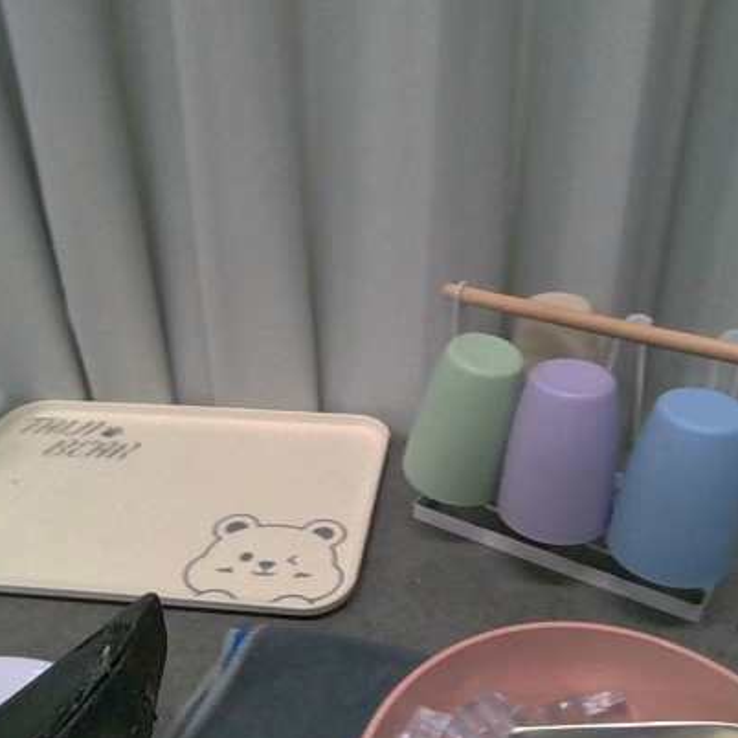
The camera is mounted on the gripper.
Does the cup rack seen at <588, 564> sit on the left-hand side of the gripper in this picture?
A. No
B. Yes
A
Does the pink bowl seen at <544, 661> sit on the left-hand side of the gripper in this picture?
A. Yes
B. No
B
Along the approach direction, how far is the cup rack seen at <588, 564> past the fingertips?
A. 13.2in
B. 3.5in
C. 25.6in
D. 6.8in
A
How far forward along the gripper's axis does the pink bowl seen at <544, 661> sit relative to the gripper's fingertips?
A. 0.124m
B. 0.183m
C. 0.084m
B
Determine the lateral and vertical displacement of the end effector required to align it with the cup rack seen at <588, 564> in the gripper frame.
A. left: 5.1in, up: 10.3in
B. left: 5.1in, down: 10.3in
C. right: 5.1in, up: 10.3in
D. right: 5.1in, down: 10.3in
D
